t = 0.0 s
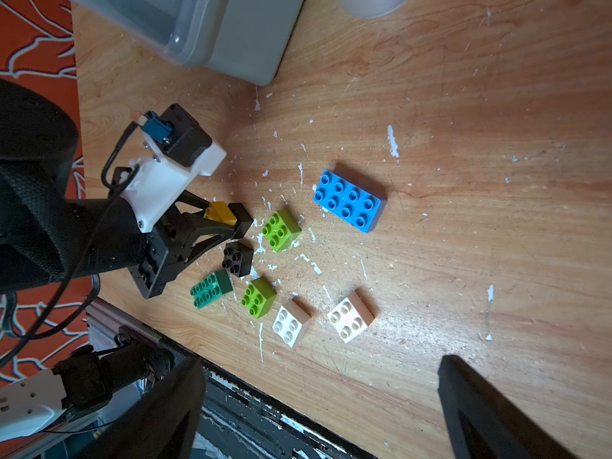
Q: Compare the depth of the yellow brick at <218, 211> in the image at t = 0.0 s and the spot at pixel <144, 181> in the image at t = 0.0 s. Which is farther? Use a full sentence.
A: For the yellow brick at <218, 211> in the image at t = 0.0 s versus the spot at pixel <144, 181> in the image at t = 0.0 s, the deeper object is the yellow brick at <218, 211> in the image at t = 0.0 s.
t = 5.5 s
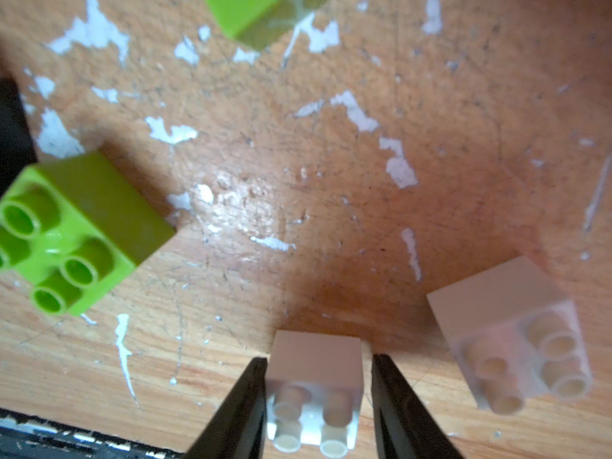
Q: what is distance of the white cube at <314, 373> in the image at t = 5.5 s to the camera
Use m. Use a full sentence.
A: The range from the camera to the white cube at <314, 373> in the image at t = 5.5 s is 0.084 metres.
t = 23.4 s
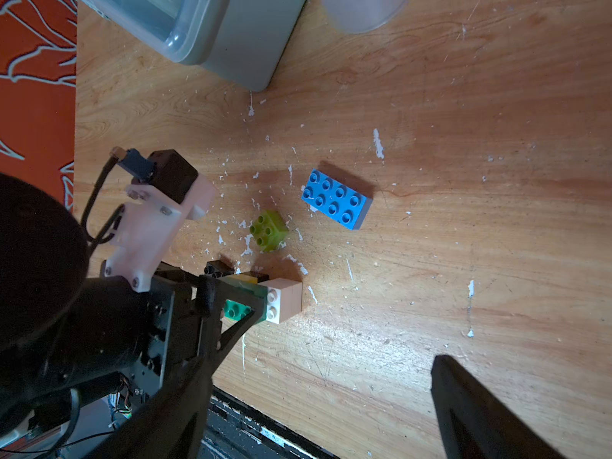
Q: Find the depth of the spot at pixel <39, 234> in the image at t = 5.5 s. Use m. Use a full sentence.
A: The spot at pixel <39, 234> in the image at t = 5.5 s appears at a camera distance of 0.066 metres.
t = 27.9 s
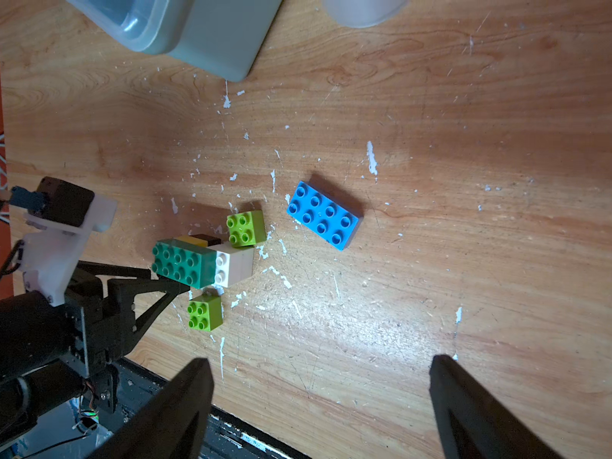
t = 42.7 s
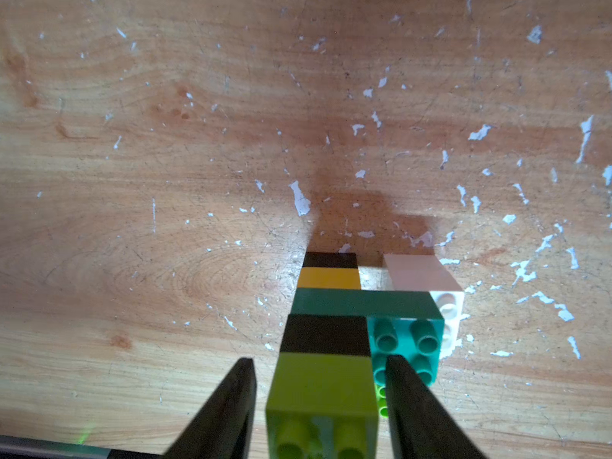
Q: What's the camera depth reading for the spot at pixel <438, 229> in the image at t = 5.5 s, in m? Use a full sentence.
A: The spot at pixel <438, 229> in the image at t = 5.5 s has a depth from the camera of 0.076 metres.
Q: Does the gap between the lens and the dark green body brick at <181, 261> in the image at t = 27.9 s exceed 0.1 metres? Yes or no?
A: yes
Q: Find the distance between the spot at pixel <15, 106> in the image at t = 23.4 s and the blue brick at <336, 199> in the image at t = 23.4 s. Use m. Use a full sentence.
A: Measured in 3D, the distance from the spot at pixel <15, 106> in the image at t = 23.4 s to the blue brick at <336, 199> in the image at t = 23.4 s is 0.772 metres.
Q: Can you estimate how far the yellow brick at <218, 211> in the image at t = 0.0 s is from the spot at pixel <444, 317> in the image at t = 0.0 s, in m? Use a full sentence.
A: Taking depth into account, the spot at pixel <444, 317> in the image at t = 0.0 s and the yellow brick at <218, 211> in the image at t = 0.0 s are 0.263 metres apart.
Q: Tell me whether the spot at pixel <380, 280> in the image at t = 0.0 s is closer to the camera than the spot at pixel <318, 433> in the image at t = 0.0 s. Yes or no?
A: yes
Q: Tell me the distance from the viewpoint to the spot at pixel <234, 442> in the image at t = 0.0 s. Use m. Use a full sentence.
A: In camera coordinates, the spot at pixel <234, 442> in the image at t = 0.0 s has a depth of 0.395 metres.
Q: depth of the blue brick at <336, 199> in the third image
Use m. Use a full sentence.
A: The blue brick at <336, 199> in the third image lies at roughly 0.239 metres from the camera.
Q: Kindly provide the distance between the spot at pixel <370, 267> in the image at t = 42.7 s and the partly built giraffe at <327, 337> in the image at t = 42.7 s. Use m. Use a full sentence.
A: From the spot at pixel <370, 267> in the image at t = 42.7 s to the partly built giraffe at <327, 337> in the image at t = 42.7 s it is 0.075 metres.
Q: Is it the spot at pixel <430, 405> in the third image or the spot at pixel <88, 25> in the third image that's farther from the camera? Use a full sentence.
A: Between the spot at pixel <430, 405> in the third image and the spot at pixel <88, 25> in the third image, the object deeper in the scene is the spot at pixel <88, 25> in the third image.
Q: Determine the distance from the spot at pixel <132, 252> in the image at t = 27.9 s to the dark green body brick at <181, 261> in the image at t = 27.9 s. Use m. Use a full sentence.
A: Taking depth into account, the spot at pixel <132, 252> in the image at t = 27.9 s and the dark green body brick at <181, 261> in the image at t = 27.9 s are 0.183 metres apart.
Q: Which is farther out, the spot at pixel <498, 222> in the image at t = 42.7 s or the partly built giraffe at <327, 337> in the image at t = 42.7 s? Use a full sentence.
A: Of the two, the spot at pixel <498, 222> in the image at t = 42.7 s and the partly built giraffe at <327, 337> in the image at t = 42.7 s, the farther is the spot at pixel <498, 222> in the image at t = 42.7 s.
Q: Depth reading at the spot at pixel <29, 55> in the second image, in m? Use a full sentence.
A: The estimated depth of the spot at pixel <29, 55> in the second image from the camera is 0.070 metres.
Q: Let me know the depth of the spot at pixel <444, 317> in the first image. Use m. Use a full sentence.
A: The depth of the spot at pixel <444, 317> in the first image is 0.214 metres.
